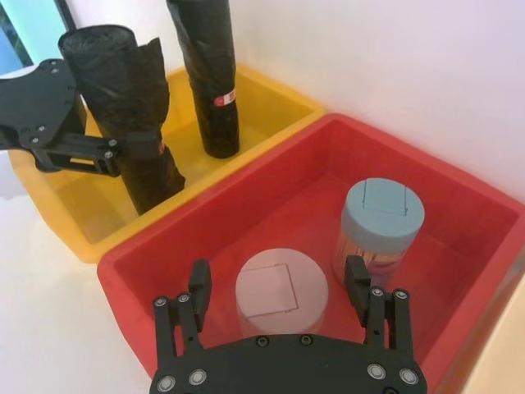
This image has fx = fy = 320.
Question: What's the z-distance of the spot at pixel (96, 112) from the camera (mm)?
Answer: 210

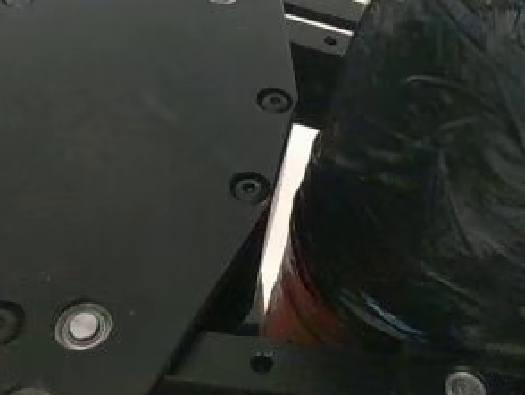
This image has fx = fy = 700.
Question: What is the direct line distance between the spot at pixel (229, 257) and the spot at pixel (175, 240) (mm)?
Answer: 6

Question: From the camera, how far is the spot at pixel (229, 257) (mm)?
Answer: 80

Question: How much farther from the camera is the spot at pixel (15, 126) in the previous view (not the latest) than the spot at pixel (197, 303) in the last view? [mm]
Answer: 111

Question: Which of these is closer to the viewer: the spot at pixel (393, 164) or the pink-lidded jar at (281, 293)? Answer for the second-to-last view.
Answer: pink-lidded jar at (281, 293)

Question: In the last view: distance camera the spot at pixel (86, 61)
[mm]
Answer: 96

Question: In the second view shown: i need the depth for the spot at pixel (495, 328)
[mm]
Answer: 90

